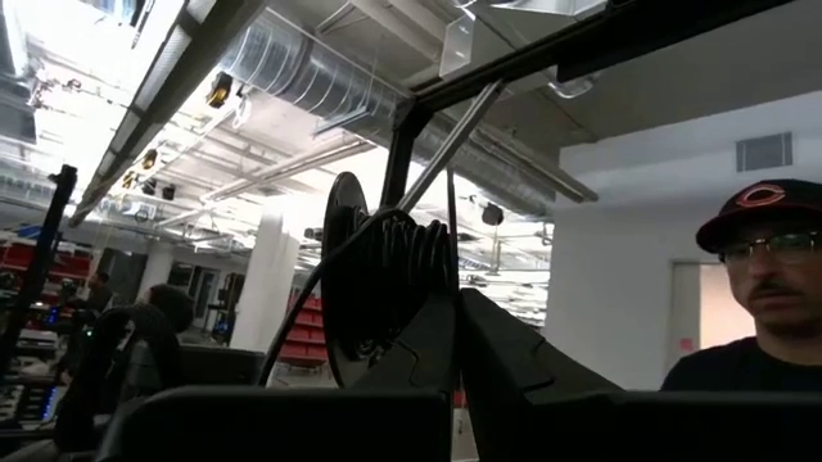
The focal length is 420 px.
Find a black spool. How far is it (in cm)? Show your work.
Position in the image: (389, 268)
Edges: (321, 279), (450, 282)
Apparent size = sqrt((450 - 321)^2 + (282 - 279)^2) = 129 px
Actual size ≈ 3.5 cm
Depth = focal length * actual size / apparent size = 420 * 3.5 / 129 = 11.4 cm
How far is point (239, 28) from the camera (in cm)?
155.0
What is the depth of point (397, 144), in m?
0.781
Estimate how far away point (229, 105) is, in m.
3.293
